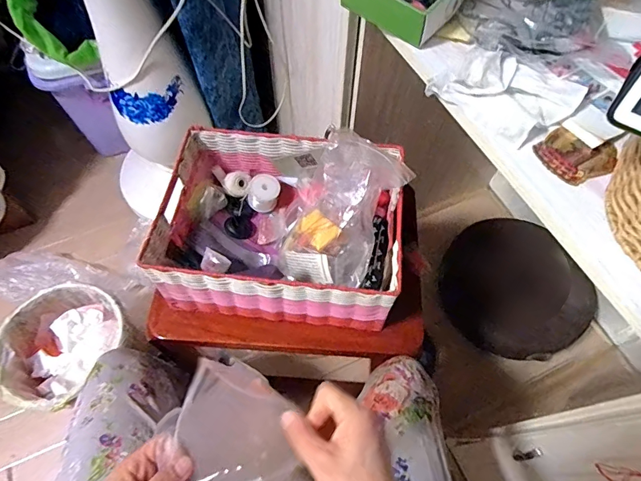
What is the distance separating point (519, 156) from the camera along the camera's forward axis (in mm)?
424

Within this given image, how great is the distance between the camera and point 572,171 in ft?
1.33

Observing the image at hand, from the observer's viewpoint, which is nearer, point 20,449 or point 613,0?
point 613,0

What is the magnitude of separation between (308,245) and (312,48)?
0.47 metres

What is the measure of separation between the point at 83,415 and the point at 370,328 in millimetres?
413

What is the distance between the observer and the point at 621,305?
1.167ft

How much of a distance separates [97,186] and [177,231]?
3.081 feet

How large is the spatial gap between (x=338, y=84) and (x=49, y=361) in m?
0.86

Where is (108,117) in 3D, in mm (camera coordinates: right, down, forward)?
(-666, -386, 1301)

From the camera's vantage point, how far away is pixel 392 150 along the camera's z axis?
0.65 meters

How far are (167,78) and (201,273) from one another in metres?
0.62

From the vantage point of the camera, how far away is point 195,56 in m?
0.95

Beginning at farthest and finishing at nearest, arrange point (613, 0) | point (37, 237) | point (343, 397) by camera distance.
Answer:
1. point (37, 237)
2. point (613, 0)
3. point (343, 397)

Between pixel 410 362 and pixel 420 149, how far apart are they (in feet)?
1.92

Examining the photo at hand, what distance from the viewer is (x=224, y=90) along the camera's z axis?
3.540 feet

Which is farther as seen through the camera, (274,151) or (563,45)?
(274,151)

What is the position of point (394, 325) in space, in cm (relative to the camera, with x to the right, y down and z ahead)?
(12.0, 13.7, 66.9)

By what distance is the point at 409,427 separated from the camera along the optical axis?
520 millimetres

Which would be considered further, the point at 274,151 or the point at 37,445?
the point at 37,445

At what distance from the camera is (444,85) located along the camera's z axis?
0.46 meters

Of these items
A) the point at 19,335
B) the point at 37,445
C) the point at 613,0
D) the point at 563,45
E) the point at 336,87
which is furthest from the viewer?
the point at 37,445

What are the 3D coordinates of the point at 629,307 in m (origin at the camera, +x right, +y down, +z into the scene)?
(0.260, 0.057, 0.349)

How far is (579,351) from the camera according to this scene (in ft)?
3.71
